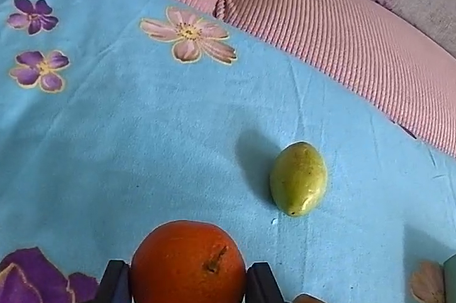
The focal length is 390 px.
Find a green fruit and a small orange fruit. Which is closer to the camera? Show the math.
Green fruit: at (297, 179), depth ≈ 22.7 cm
Small orange fruit: at (189, 275), depth ≈ 10.7 cm
Compare the depths: 10.7 < 22.7
Closer to the camera: small orange fruit
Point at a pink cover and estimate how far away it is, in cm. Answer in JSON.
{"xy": [441, 100], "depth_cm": 45.6}
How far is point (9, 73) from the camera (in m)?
0.224
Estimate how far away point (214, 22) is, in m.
0.344
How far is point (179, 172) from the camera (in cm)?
22.7
